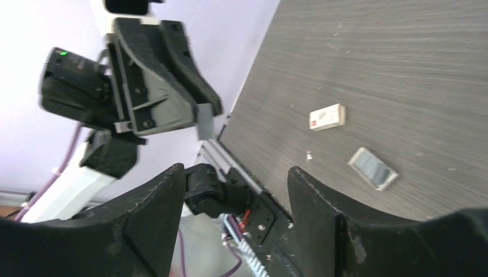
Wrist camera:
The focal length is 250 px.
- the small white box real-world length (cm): 5.7
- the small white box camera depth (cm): 39.6
